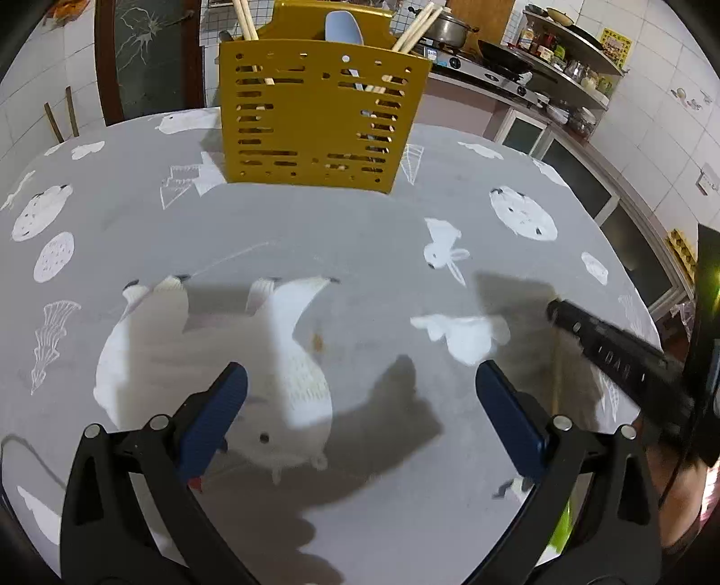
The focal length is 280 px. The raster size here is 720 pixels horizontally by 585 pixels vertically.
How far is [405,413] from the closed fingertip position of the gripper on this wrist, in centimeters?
4.3

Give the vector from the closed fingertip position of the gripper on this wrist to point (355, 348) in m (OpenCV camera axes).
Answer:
(-0.002, 0.000, 0.025)

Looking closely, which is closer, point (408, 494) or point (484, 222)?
point (408, 494)

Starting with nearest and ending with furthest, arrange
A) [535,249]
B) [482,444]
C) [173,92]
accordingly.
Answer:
1. [482,444]
2. [535,249]
3. [173,92]

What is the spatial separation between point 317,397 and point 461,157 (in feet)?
1.081

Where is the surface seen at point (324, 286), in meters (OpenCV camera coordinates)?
(-0.022, 0.000, 0.174)

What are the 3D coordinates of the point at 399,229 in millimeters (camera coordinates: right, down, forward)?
(32, -46, 218)

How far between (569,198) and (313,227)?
449 millimetres

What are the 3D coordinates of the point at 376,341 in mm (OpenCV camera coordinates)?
(10, 32, 160)

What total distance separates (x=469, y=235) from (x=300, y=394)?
19.2 centimetres

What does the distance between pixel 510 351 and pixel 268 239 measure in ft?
0.624

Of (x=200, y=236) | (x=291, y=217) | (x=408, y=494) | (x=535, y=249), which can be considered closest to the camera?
(x=408, y=494)

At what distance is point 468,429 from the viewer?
5.47 inches

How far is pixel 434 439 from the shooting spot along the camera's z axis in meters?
0.133

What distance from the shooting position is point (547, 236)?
0.270 meters

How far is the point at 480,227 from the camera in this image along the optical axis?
245mm

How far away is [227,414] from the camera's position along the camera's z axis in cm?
8.8

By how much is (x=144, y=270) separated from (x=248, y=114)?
13.7cm

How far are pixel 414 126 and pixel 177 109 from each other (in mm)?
1462

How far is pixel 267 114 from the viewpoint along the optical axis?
0.170m

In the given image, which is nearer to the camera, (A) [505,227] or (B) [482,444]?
(B) [482,444]

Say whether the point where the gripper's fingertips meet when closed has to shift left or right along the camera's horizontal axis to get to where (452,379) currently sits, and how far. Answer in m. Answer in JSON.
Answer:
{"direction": "right", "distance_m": 0.056}

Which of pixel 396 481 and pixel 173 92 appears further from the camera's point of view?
pixel 173 92

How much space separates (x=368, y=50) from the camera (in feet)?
0.449

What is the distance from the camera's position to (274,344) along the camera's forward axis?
0.147 m

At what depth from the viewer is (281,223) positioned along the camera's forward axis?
0.648ft

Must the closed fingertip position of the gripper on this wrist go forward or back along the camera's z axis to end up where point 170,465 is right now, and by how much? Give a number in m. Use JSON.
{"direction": "back", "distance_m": 0.084}
